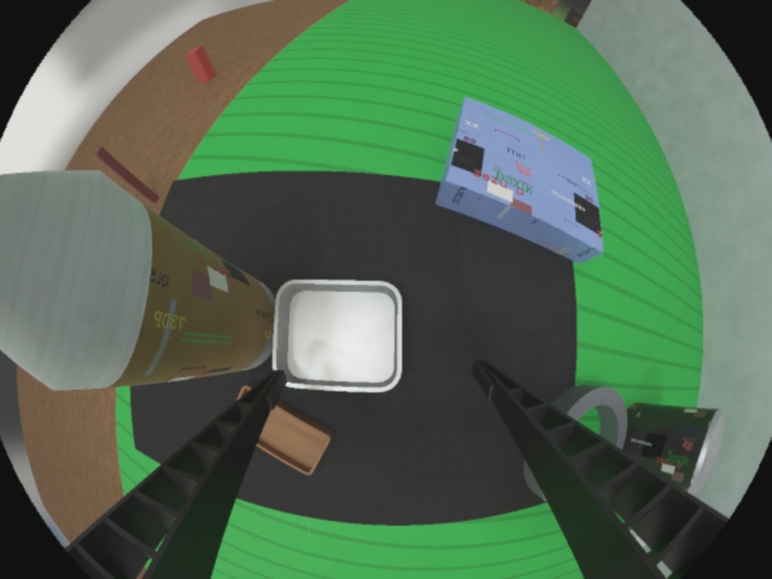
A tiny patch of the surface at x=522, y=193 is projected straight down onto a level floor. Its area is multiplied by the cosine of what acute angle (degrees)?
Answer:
0
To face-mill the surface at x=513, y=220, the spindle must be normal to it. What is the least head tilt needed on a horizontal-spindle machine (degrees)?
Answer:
0
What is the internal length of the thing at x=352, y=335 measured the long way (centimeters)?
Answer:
6.8
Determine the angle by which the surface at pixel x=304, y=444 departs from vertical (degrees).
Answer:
90
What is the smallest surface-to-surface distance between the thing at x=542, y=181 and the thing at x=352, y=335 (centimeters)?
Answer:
7.6
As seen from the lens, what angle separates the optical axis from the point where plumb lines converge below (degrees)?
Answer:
12
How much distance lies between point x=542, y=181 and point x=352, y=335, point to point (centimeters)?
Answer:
18.0
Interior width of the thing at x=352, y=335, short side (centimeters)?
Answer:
5.7
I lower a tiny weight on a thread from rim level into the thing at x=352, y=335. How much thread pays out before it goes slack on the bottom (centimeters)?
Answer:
2.1
